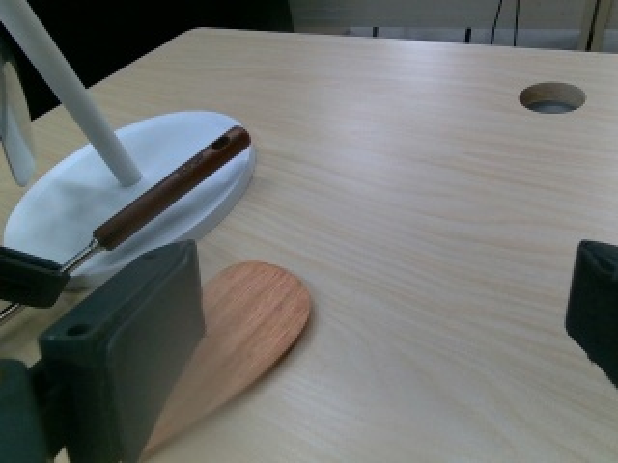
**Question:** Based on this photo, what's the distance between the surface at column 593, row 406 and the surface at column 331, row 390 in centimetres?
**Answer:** 11.5 cm.

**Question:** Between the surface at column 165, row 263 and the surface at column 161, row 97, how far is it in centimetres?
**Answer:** 46.9 cm.

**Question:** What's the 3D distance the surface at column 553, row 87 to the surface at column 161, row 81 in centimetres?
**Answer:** 43.9 cm.

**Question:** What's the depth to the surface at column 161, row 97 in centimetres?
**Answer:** 50.2 cm.

